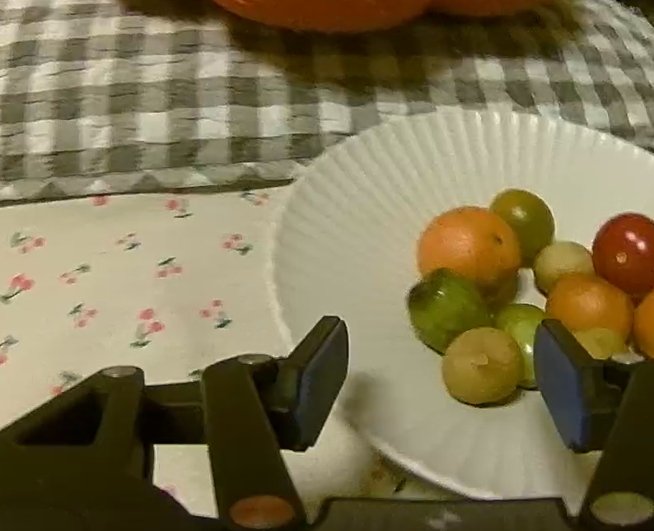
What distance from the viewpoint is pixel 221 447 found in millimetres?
81

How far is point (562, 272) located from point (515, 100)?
0.417 feet

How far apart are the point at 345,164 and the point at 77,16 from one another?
18.7 centimetres

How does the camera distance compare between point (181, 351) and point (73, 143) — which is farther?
point (73, 143)

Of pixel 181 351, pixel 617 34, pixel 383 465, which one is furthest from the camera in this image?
pixel 617 34

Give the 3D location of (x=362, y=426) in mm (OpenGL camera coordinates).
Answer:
(9, -47, -176)

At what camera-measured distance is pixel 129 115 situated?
29.4 centimetres

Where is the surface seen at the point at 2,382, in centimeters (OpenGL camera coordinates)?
(-13.5, -5.1, -22.5)

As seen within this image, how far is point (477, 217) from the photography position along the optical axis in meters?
0.242

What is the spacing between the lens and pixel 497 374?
7.90 inches

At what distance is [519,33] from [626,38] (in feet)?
0.305

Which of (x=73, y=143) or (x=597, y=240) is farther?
(x=73, y=143)

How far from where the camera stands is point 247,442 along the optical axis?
0.083 metres

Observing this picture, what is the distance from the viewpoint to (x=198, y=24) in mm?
318

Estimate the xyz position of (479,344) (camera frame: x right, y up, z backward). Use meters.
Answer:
(0.051, -0.027, -0.203)

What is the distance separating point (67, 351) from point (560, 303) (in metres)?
0.199

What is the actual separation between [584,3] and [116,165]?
354 mm

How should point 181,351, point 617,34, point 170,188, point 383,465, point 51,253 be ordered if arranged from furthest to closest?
point 617,34
point 170,188
point 51,253
point 181,351
point 383,465

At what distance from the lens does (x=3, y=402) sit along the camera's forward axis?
0.219 metres

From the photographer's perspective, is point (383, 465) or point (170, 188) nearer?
point (383, 465)

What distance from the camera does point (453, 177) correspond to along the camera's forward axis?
28.7 centimetres

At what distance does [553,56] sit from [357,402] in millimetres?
264

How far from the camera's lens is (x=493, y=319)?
22.9 centimetres
